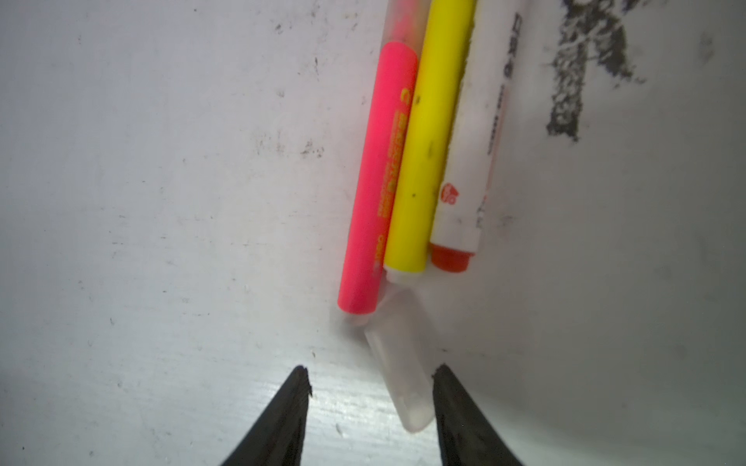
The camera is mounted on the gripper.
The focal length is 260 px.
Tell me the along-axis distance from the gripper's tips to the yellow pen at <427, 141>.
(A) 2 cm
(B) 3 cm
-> (B) 3 cm
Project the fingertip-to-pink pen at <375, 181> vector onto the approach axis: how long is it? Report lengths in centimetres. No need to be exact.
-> 3 cm
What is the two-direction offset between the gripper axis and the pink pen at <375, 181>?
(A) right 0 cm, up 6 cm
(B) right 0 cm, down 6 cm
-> (A) right 0 cm, up 6 cm
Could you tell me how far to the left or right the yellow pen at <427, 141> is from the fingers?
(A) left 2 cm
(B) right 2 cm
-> (B) right 2 cm
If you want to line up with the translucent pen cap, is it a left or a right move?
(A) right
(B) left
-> (A) right
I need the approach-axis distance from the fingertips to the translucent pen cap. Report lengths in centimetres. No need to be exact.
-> 1 cm
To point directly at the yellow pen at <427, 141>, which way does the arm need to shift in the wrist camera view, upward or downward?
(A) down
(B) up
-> (B) up
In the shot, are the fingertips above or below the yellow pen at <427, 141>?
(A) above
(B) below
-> (B) below
